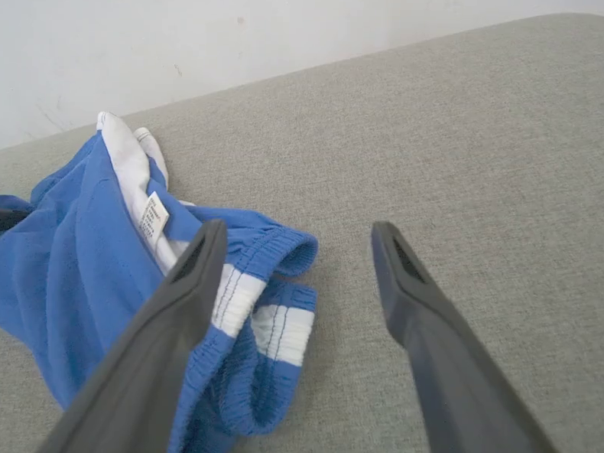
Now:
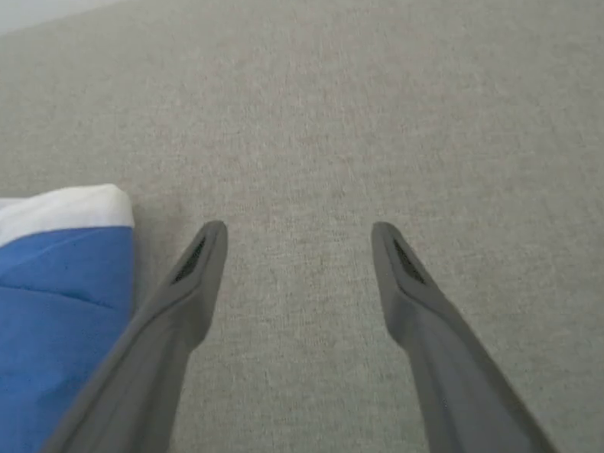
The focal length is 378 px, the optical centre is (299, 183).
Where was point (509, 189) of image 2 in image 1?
[593, 215]
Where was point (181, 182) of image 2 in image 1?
[278, 222]
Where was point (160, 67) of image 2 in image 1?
[246, 137]
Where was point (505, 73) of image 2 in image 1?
[563, 126]
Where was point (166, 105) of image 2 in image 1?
[256, 164]
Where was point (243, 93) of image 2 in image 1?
[325, 152]
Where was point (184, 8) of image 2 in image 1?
[260, 95]
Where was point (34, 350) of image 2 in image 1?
hidden
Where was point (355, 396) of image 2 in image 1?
hidden
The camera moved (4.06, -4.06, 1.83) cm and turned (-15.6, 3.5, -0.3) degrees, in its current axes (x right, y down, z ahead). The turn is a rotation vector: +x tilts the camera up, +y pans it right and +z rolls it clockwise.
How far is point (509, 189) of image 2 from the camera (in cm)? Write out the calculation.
In image 1: (593, 215)
Lens distortion: too large to triangulate
Estimated depth ~ 18.7 cm
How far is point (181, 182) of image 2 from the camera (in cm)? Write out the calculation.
In image 1: (278, 222)
Lens distortion: small
Corrected for the turn = (278, 222) rotated by (15.6, -3.5, 0.3) degrees = (254, 118)
Parallax in x = 254 - 181 = 73 px
Pixels from centre = 254 - 299 = -45 px
Depth = (focal length * move right - pixels from centre * move ahead) / parallax = (378 * 4.06 - (-45) * 1.83) / 73 = (1534.68 - (-82.35)) / 73 = 1617.03 / 73 = 22.2 cm
